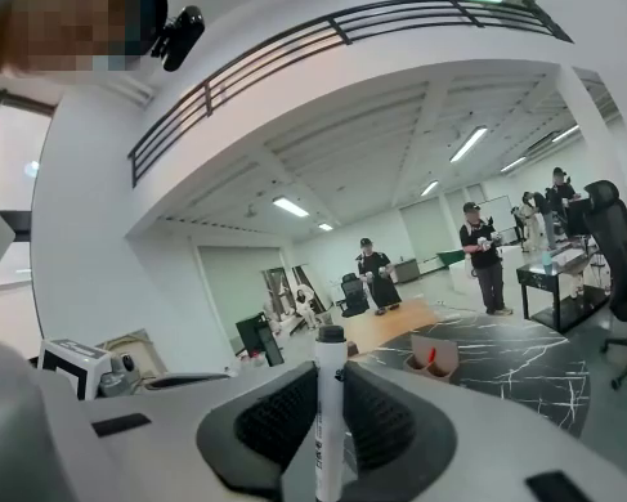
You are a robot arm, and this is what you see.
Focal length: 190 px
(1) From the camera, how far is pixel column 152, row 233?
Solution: 2.55 meters.
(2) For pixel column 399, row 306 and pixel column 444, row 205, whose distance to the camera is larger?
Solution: Pixel column 444, row 205.
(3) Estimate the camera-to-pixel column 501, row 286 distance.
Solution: 2.12 meters.
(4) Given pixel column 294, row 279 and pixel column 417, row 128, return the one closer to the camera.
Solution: Pixel column 417, row 128.
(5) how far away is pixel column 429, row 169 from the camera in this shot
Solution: 4.13 meters.
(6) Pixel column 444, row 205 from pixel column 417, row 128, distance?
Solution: 3.94 meters.
